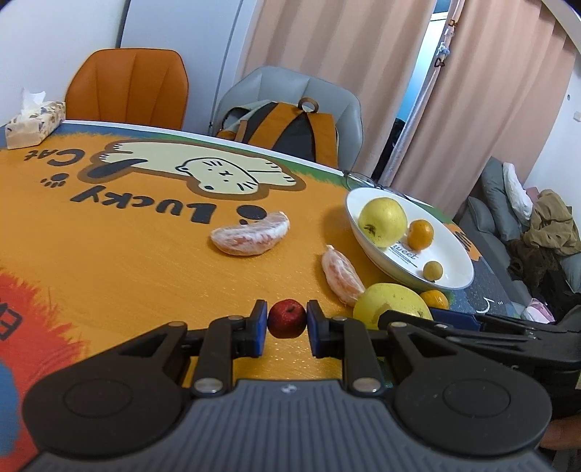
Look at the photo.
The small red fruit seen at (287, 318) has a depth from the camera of 5.0 inches.
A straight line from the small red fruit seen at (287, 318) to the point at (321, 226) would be 9.1 inches long.
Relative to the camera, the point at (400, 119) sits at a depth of 60.9 inches.
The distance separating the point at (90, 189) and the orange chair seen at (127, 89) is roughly 30.9 inches.
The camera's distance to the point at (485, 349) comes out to 3.6 inches.
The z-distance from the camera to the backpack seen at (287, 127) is 28.3 inches.
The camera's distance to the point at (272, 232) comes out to 10.3 inches.
